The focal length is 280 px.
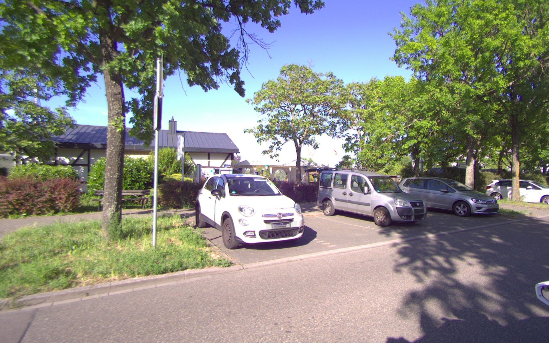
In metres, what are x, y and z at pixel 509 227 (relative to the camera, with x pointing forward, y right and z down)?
(8.76, 7.24, 1.61)

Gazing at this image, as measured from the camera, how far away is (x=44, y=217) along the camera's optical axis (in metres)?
9.10

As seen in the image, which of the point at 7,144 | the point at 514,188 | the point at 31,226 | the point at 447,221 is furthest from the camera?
the point at 514,188

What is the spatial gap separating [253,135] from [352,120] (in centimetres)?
711

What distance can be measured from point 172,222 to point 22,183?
221 inches

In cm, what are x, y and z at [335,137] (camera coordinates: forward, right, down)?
(1984, 416, -242)

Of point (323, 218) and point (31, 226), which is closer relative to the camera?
point (31, 226)

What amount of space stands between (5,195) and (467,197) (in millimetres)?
16714

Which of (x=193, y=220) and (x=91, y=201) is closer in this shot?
(x=193, y=220)

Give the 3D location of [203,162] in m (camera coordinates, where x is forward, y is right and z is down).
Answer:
(19.44, -5.08, -0.76)

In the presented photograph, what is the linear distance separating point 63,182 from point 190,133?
1201 cm

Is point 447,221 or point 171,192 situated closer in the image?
point 447,221

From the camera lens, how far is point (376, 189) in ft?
31.3

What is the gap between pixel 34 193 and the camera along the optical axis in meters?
9.39

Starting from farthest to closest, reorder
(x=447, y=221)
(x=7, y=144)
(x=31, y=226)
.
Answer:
(x=7, y=144) > (x=447, y=221) > (x=31, y=226)

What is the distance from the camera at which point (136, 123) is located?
25.5ft

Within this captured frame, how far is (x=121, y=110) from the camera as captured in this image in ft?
19.8

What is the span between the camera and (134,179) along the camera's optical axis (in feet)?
41.7

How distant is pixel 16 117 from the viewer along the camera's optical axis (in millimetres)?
12853

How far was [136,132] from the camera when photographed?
310 inches

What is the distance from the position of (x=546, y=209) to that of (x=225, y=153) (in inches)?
713

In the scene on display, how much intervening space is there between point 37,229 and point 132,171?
5.96 meters

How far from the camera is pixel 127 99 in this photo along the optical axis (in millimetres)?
8271
